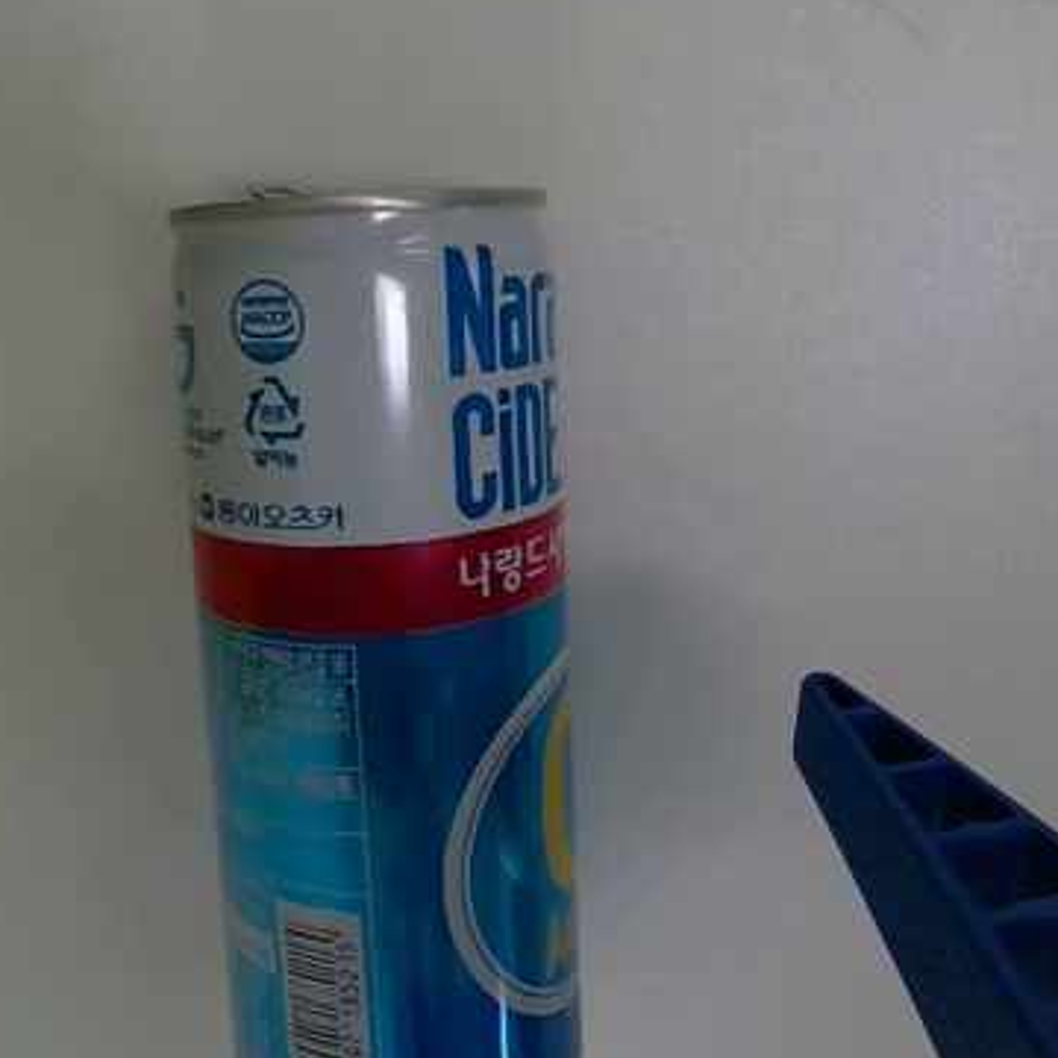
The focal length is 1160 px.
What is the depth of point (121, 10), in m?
0.187
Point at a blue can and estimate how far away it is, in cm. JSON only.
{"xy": [386, 680], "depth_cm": 14.1}
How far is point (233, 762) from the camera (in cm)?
15.3
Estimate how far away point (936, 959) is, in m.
0.100
